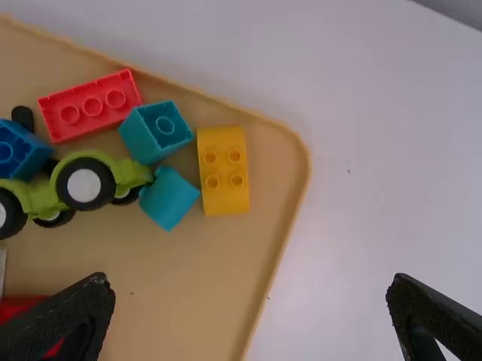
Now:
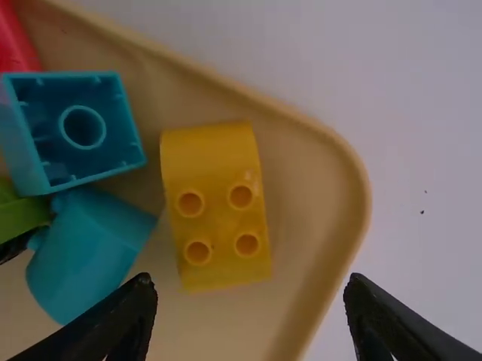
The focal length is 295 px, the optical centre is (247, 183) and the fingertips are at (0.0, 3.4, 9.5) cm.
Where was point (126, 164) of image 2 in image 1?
[186, 138]
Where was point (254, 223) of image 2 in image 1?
[241, 170]
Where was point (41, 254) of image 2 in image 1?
[148, 197]
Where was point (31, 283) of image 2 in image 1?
[147, 211]
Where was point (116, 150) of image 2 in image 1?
[180, 133]
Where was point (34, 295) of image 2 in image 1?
[150, 217]
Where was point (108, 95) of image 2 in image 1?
[171, 110]
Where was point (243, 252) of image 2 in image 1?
[235, 184]
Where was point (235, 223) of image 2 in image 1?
[231, 169]
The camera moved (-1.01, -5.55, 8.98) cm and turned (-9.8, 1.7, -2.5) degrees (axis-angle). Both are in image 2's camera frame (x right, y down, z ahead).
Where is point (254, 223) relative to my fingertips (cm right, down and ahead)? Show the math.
Match in image 1: (241, 170)
Lens distortion: small
Without the rotation = (241, 170) rotated by (9.8, -1.7, 2.5) degrees = (234, 118)
Shift in y = 118 - 223 = -105 px
Pixels from centre = 118 - 183 = -65 px
Depth = (focal length * move down - pixels from centre * move ahead) / shift = (295 * (-5.55) - (-65) * 8.98) / (-105) = (-1637.25 - (-583.7)) / (-105) = -1053.55 / (-105) = 10.0 cm
Right of the camera = (x - centre x) * depth / focal length = (254 - 247) * 10.0 / 295 = 0.2 cm
Down from the camera = (y - centre y) * depth / focal length = (223 - 183) * 10.0 / 295 = 1.4 cm
Offset = (right, down, depth) - fingertips = (0.2, 1.4, 10.0) - (0.0, 3.4, 9.5) = (0.2, -2.0, 0.5) cm
Between the fingers? maybe
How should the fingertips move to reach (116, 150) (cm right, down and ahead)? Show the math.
Match in image 1: (180, 133)
Lens distortion: small
Without the rotation = (180, 133) rotated by (9.8, -1.7, 2.5) degrees = (171, 75)
Shift in y = 75 - 150 = -75 px
Pixels from centre = 75 - 183 = -108 px
Depth = (focal length * move down - pixels from centre * move ahead) / shift = (295 * (-5.55) - (-108) * 8.98) / (-75) = (-1637.25 - (-969.84)) / (-75) = -667.41 / (-75) = 8.9 cm
Right of the camera = (x - centre x) * depth / focal length = (116 - 247) * 8.9 / 295 = -4.0 cm
Down from the camera = (y - centre y) * depth / focal length = (150 - 183) * 8.9 / 295 = -1.0 cm
Offset = (right, down, depth) - fingertips = (-4.0, -1.0, 8.9) - (0.0, 3.4, 9.5) = (-4.0, -4.4, -0.6) cm
Between the fingers? no
